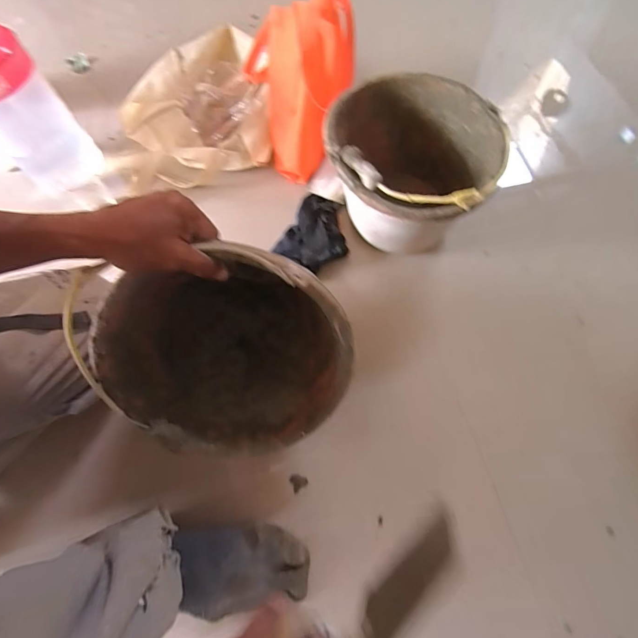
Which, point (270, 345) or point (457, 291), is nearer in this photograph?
point (270, 345)

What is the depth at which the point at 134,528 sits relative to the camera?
432 mm

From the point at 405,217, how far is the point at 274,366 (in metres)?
0.283

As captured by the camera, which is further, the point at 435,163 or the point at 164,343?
the point at 435,163

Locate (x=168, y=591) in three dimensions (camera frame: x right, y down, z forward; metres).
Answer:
(-0.153, 0.275, 0.391)

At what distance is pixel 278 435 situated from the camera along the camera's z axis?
1.619 ft

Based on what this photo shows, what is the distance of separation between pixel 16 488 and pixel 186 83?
0.822 meters

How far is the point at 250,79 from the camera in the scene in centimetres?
79.7

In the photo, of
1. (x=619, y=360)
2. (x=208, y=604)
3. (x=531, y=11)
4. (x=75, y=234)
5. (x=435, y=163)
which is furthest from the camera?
(x=531, y=11)

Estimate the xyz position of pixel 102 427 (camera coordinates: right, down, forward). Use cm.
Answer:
(-35.0, 17.4, 61.3)

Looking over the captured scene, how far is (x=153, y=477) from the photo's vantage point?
1.935ft

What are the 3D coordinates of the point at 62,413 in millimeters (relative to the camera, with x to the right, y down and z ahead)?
(-347, 126, 512)

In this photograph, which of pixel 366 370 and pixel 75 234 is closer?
pixel 75 234

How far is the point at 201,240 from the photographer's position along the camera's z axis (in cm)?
36.2

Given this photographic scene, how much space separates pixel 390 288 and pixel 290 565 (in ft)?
1.498

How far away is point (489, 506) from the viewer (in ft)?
1.799

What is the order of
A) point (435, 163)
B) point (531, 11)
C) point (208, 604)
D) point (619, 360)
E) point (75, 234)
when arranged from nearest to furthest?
point (75, 234) → point (208, 604) → point (619, 360) → point (435, 163) → point (531, 11)

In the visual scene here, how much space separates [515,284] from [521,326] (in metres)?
0.073

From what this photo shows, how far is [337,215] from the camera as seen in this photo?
0.706 m

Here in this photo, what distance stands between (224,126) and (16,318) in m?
0.535

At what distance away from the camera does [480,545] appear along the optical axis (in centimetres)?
51.8

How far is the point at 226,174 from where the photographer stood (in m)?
0.772

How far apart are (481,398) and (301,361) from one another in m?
0.317
